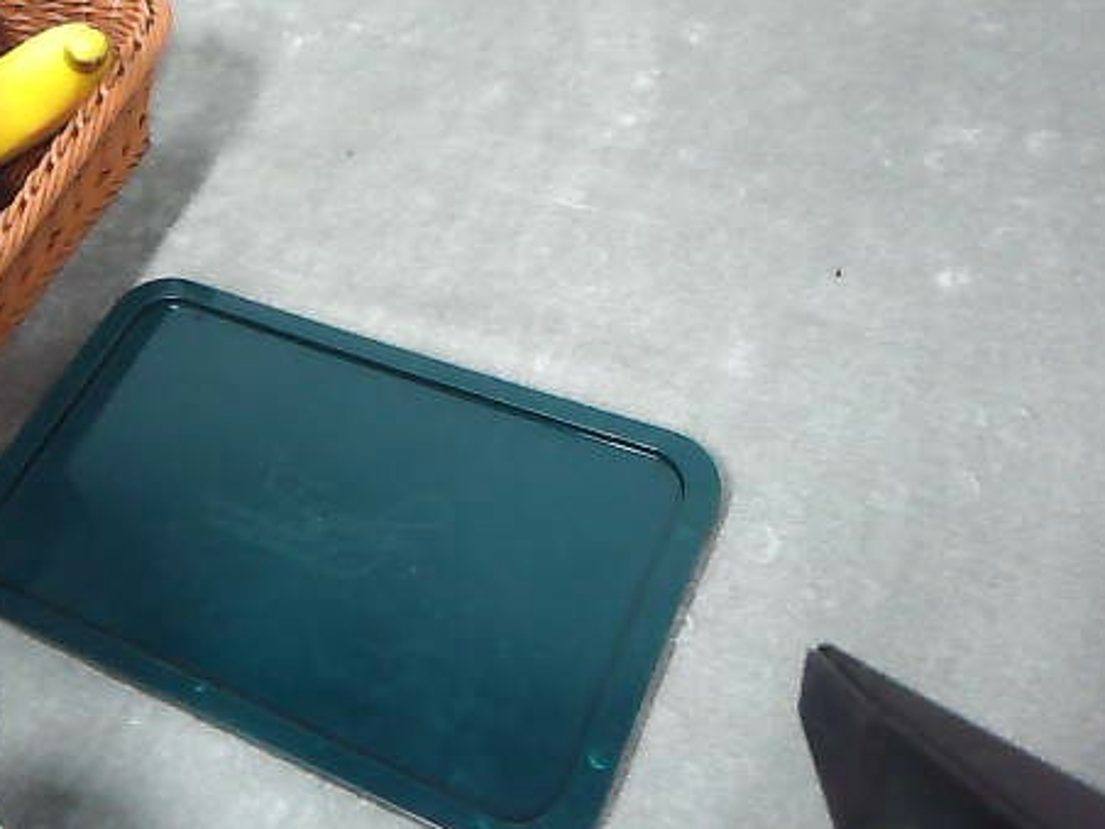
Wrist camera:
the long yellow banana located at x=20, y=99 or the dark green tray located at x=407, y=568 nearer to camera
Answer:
the dark green tray
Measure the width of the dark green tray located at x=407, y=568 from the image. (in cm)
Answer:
16.1 centimeters
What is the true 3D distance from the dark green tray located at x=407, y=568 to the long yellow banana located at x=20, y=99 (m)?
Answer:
0.268 meters
